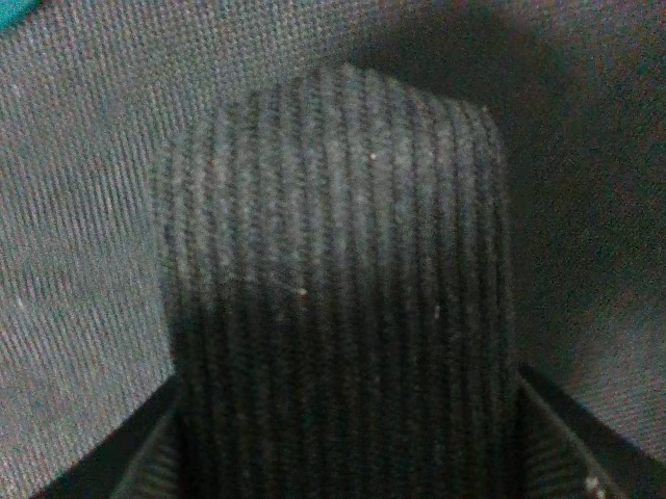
**What depth would a depth sensor at the camera report for the spot at (643,260) in centimeters?**
16.6

**depth of the spot at (81,269)
Give it in centimeters.**
16.3

**From the camera, how far is the spot at (546,167) in centimeters?**
16.0

**What's the range from the camera to the spot at (42,311) in centimeters?**
16.6

**Guess how far the spot at (505,123) is from the lens. Give it in centimeters.**
15.7

**What distance separates the spot at (58,286) from the camera in centimeters?**
16.4

**Checking: how far is the spot at (563,342) from my camera right now in centimeters?**
17.1

